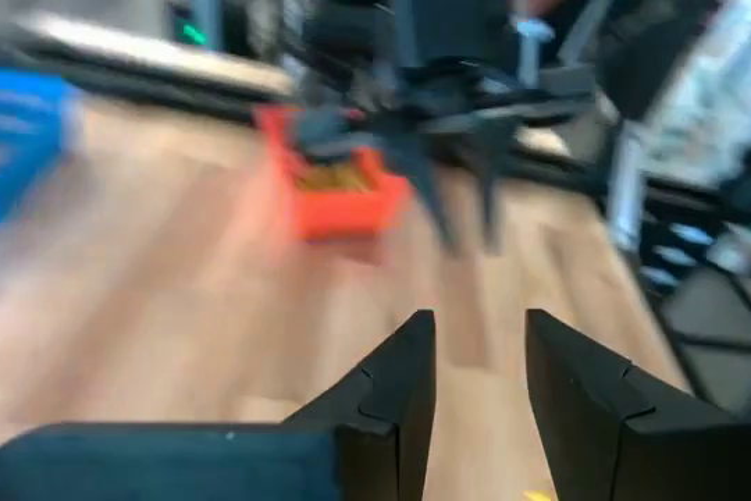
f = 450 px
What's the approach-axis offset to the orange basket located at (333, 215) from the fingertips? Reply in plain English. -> The forward distance from the fingertips along the tool axis to the orange basket is 0.302 meters.
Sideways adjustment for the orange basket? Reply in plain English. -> Relative to the jaws, the side-to-side position of the orange basket is 0.111 meters left.
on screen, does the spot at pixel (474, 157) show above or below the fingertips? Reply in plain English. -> In the picture, the spot at pixel (474, 157) is above the fingertips.
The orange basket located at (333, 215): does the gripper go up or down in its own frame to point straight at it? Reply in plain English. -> To aim directly at the orange basket located at (333, 215), the end effector must shift, in its own frame, down.
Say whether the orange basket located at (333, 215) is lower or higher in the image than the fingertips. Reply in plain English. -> In the image, the orange basket located at (333, 215) appears higher than the fingertips.
